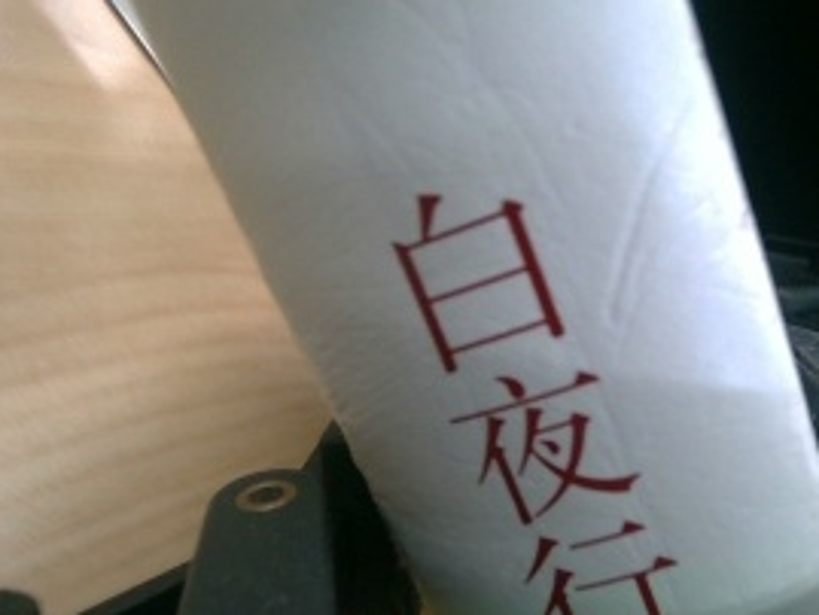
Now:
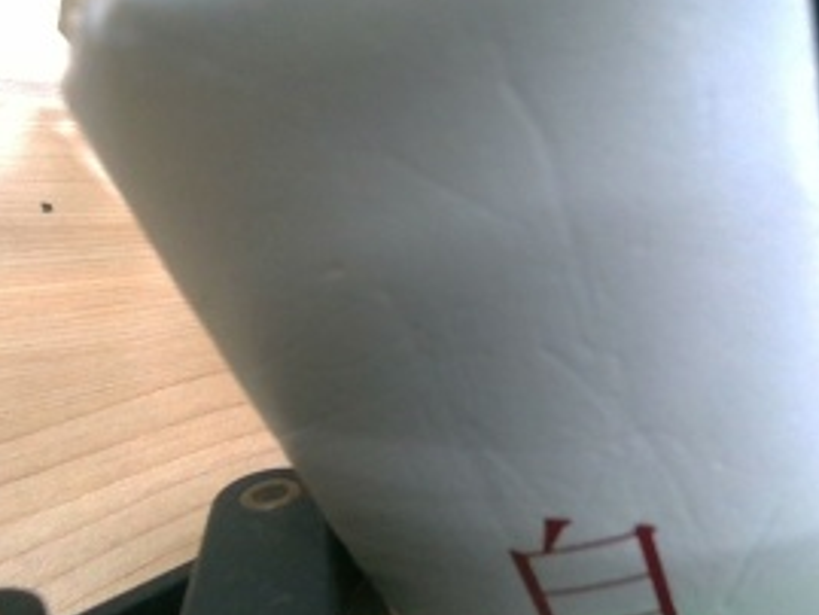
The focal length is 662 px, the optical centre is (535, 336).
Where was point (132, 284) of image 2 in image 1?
[84, 156]
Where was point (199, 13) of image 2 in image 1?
out of view
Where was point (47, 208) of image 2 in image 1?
out of view
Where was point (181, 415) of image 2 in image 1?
[127, 310]
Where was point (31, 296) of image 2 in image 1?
out of view
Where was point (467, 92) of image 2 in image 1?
out of view
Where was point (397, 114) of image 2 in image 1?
out of view
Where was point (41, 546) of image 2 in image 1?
out of view
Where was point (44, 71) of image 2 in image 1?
out of view
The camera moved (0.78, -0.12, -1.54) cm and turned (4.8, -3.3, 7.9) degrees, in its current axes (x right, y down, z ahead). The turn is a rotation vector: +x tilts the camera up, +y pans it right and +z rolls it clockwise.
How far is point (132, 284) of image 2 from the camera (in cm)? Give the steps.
In image 1: (84, 156)
Lens distortion: small
Corrected for the turn = (84, 156) rotated by (-4.8, 3.3, -7.9) degrees = (128, 277)
Disparity in y = 277 − 284 = -7 px, too small to triangulate
Estimated depth ≈ 21.8 cm
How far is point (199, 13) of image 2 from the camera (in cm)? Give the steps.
In image 1: out of view, so can't triangulate
Estimated depth ≈ 4.3 cm
